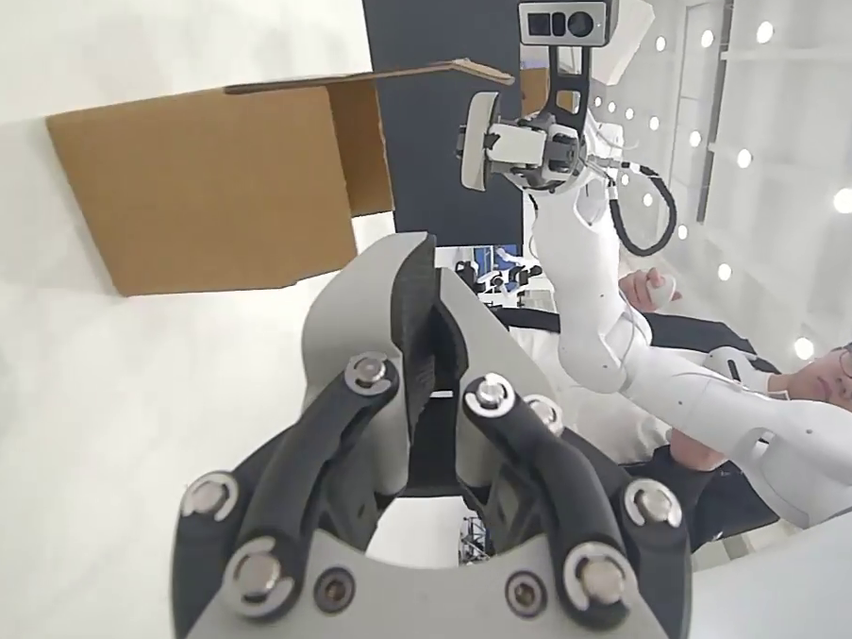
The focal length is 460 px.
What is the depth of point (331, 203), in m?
0.171
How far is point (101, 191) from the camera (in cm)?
18.1
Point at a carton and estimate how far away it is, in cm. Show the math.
Position in the image: (209, 192)
Edges: (276, 85), (299, 280)
Span in pixels = √((299 - 276)² + (280 - 85)²) = 196 px
True span ≈ 7.6 cm
Depth = focal length × true span / span in pixels = 460 × 7.6 / 196 = 17.8 cm
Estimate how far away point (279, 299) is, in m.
0.350
